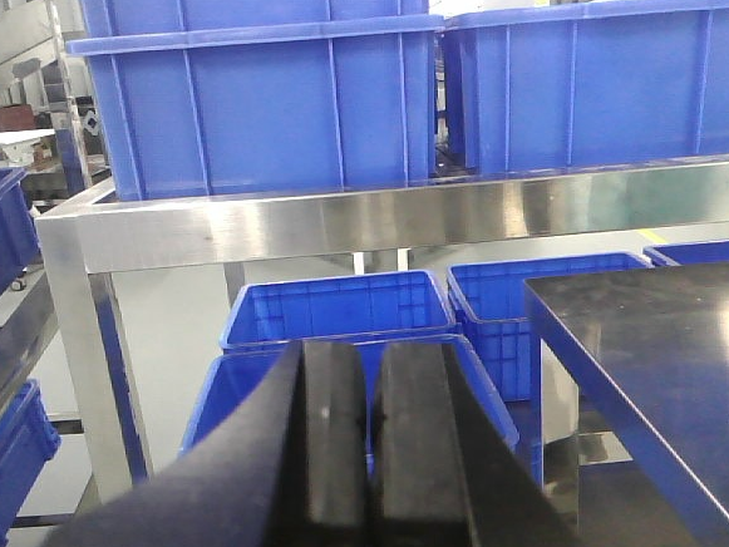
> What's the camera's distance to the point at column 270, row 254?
Its depth is about 591 mm.
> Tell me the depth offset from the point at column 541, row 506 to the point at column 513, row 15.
By about 516 mm.
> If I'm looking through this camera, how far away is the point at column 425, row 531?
The point at column 425, row 531 sits about 74 mm away.
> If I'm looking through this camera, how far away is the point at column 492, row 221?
The depth is 592 mm.
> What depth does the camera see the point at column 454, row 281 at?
Roughly 1312 mm from the viewpoint.
